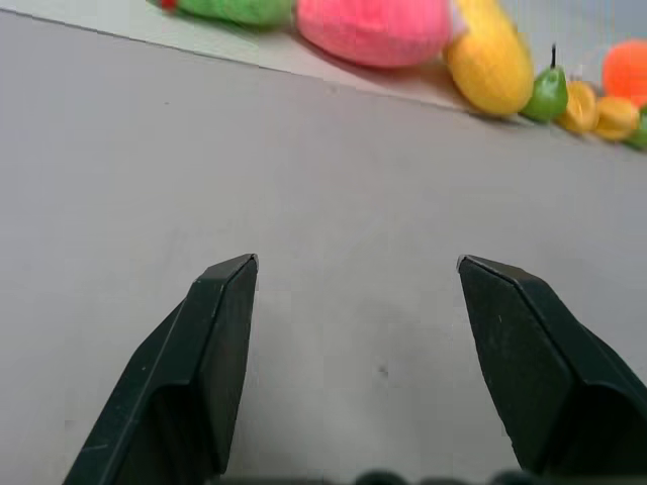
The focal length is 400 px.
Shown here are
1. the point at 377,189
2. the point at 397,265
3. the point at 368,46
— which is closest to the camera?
the point at 397,265

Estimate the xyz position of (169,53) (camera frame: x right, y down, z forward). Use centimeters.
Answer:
(-8.4, -10.3, 21.4)

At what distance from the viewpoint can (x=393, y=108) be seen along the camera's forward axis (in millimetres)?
254

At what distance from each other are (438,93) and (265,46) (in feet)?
0.391

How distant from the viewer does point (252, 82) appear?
22.2cm

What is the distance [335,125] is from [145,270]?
13.3 cm

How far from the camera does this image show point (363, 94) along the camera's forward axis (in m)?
0.253

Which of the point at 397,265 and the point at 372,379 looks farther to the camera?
the point at 397,265

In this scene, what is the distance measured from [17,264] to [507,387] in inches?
5.10

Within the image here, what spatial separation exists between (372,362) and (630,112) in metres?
0.326

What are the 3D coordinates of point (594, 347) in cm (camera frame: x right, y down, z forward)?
(4.3, 1.7, 6.3)

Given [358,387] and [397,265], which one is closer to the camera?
[358,387]

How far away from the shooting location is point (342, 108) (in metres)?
0.234

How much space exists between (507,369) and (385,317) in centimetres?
5.8

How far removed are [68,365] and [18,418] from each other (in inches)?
0.56

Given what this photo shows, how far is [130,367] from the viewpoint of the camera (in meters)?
0.063

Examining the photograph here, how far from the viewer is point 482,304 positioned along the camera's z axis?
0.088 metres

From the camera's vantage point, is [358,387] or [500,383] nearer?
[500,383]

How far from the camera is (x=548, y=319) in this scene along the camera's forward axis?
68 mm

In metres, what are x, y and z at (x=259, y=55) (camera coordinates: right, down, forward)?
(-0.037, -0.109, 0.229)

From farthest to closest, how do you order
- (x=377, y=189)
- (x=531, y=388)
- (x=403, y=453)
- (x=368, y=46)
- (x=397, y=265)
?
(x=368, y=46) → (x=377, y=189) → (x=397, y=265) → (x=403, y=453) → (x=531, y=388)

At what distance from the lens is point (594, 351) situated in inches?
2.45

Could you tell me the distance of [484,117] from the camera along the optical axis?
0.287 metres
